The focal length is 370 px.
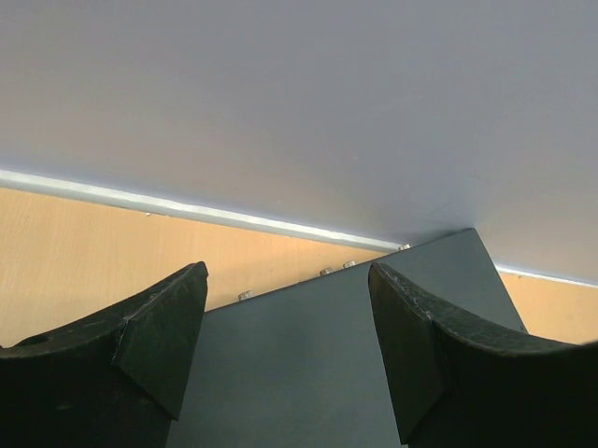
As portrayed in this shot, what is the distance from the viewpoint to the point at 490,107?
7.75 inches

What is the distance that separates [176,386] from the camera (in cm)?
11.5

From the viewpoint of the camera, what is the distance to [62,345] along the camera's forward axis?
6.8 cm

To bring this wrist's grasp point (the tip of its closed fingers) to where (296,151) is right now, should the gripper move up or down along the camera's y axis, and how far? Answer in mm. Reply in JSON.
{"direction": "up", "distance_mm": 64}

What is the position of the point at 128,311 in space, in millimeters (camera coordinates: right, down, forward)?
(-45, 21, 94)

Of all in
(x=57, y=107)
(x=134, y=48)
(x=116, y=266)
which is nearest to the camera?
(x=134, y=48)

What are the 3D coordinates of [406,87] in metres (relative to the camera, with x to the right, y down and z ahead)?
(0.053, -0.071, 0.182)

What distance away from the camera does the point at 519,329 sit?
1.046ft

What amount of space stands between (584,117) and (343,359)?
0.20 metres

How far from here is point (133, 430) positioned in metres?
0.09

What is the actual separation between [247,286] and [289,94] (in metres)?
0.14

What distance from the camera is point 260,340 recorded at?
0.20m

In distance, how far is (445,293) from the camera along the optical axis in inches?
11.38

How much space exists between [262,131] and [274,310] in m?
0.10

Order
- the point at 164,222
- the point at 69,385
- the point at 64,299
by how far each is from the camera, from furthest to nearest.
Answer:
the point at 164,222 → the point at 64,299 → the point at 69,385

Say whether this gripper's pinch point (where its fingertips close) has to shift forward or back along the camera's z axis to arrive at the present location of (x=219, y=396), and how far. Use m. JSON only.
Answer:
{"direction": "forward", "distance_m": 0.030}

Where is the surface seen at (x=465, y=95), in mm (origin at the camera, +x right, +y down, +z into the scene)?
(85, -69, 188)

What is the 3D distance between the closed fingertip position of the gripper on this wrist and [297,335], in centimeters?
7.9

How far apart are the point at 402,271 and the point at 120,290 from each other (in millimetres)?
194

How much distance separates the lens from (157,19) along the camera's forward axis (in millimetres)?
143

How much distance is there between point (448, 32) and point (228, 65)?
97 mm

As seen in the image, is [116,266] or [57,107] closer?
[57,107]

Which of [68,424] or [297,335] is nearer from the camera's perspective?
[68,424]

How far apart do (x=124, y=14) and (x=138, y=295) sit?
0.364 ft

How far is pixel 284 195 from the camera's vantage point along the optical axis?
27.2 cm

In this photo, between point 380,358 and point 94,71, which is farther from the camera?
point 380,358

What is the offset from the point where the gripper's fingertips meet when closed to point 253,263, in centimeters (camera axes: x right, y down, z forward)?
(-3.0, 0.9, 12.2)
